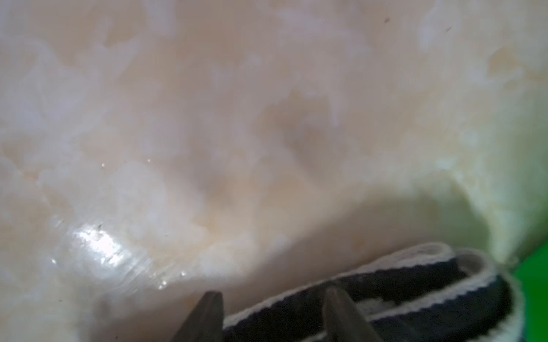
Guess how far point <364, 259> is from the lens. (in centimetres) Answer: 14.8 cm
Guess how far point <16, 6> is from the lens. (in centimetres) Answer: 9.7 cm
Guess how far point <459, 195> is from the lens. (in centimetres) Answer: 15.6 cm
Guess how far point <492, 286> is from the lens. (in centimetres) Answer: 12.5 cm
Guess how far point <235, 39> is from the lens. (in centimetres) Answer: 11.6 cm
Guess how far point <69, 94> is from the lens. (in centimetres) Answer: 10.6 cm
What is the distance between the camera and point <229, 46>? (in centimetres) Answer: 11.6 cm
